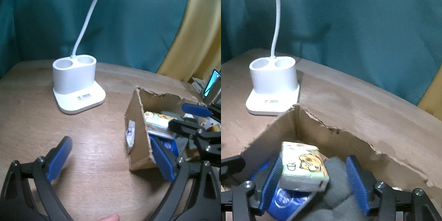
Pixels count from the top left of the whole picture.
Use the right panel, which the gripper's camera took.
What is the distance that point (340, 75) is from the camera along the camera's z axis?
0.353 metres

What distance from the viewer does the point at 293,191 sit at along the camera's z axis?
0.391 ft

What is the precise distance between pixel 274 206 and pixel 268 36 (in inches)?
18.73

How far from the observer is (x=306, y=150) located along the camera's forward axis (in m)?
0.138

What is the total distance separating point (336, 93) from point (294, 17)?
0.238 m

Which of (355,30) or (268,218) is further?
(355,30)

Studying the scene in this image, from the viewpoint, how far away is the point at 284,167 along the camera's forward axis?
0.108 m

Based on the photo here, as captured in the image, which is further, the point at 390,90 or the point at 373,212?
the point at 390,90

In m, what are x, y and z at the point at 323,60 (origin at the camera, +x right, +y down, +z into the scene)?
(-0.021, -0.141, 0.370)

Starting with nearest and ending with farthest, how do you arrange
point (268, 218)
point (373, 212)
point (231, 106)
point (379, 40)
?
point (373, 212) < point (268, 218) < point (231, 106) < point (379, 40)

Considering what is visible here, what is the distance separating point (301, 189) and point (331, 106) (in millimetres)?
178

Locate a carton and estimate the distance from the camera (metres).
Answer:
(303, 165), 0.117 metres

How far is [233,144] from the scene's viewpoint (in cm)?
17.7

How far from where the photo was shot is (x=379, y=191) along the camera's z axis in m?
0.070

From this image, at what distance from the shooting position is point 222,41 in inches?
13.18

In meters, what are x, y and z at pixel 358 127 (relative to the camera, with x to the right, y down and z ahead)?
(0.049, 0.029, 0.241)

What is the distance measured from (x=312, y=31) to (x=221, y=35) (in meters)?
0.340

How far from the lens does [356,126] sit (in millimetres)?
241
